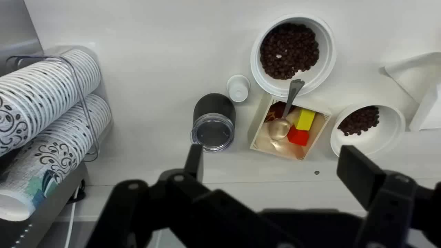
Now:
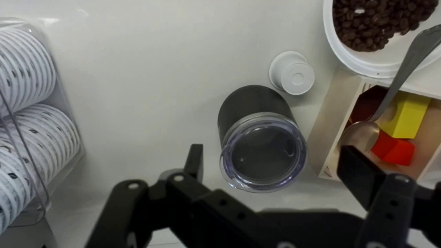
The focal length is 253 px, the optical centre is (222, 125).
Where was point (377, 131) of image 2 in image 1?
[286, 124]
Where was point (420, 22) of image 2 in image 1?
[310, 66]
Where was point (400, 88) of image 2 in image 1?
[292, 104]
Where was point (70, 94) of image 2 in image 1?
[107, 88]
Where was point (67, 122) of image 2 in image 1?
[105, 105]
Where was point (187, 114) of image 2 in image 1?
[177, 105]
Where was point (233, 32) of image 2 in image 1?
[206, 61]
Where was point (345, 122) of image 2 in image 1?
[263, 118]
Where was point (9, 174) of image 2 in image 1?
[83, 134]
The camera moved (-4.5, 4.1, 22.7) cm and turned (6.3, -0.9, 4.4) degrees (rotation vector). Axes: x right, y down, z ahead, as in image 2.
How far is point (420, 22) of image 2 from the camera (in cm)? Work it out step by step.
Same point in image 1: (310, 66)
Lens distortion: small
Without the rotation = (310, 66) rotated by (-6.3, 0.9, -4.4) degrees = (309, 88)
Parallax in x = 309 − 420 = -111 px
Pixels from centre = 309 − 222 = 87 px
Depth = (focal length × move right − pixels from centre × move ahead) ÷ parallax = (253 × (-4.5) − 87 × 22.7) ÷ (-111) = (-1138.5 − 1974.9) ÷ (-111) = -3113.4 ÷ (-111) = 28.0 cm
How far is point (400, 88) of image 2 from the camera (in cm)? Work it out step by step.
Same point in image 1: (292, 104)
Lens distortion: small
Without the rotation = (292, 104) rotated by (-6.3, 0.9, -4.4) degrees = (295, 126)
Parallax in x = 295 − 400 = -105 px
Pixels from centre = 295 − 222 = 73 px
Depth = (focal length × move right − pixels from centre × move ahead) ÷ parallax = (253 × (-4.5) − 73 × 22.7) ÷ (-105) = (-1138.5 − 1657.1) ÷ (-105) = -2795.6 ÷ (-105) = 26.6 cm
